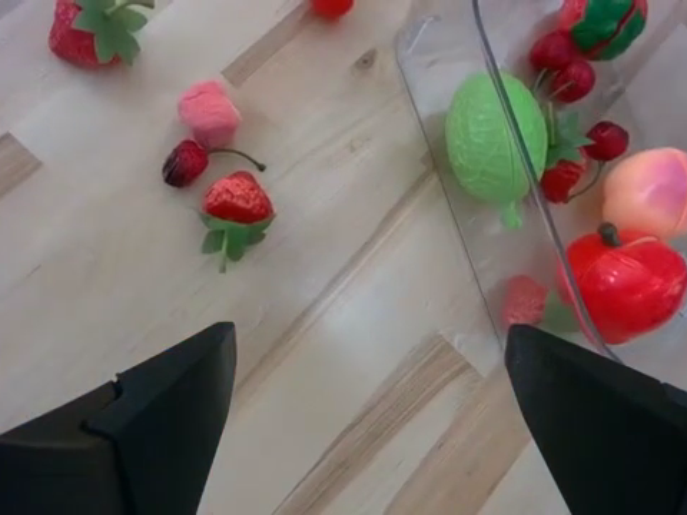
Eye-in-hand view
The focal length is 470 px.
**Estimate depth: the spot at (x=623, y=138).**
0.274 meters

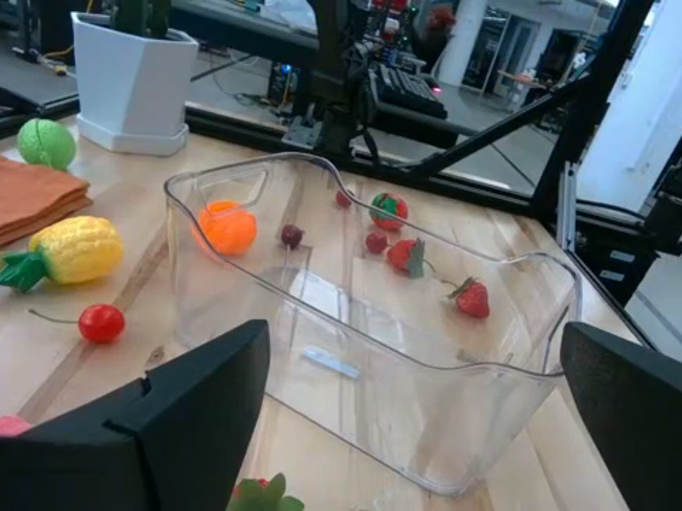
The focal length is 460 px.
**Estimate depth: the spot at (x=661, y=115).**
3.481 meters

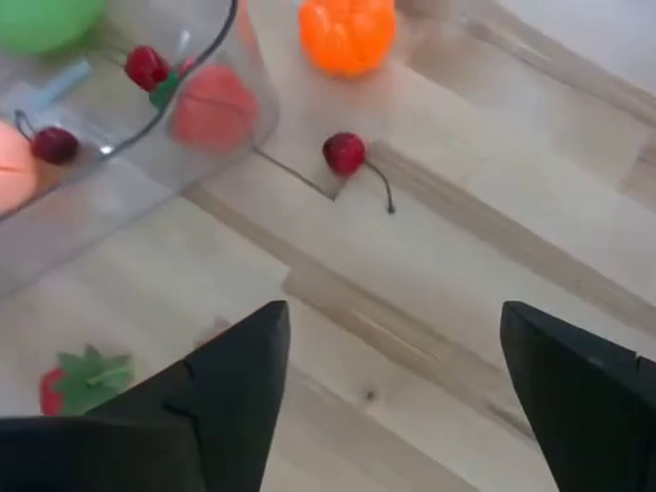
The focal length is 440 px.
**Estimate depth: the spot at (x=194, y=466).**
0.059 meters

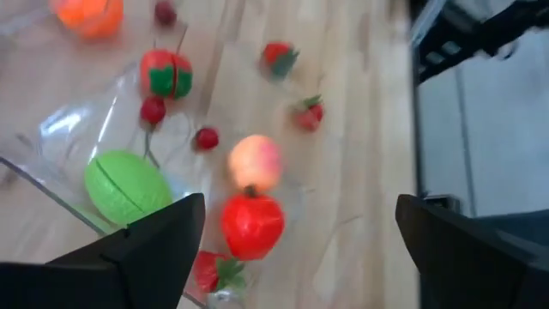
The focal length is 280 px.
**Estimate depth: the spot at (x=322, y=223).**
0.324 meters

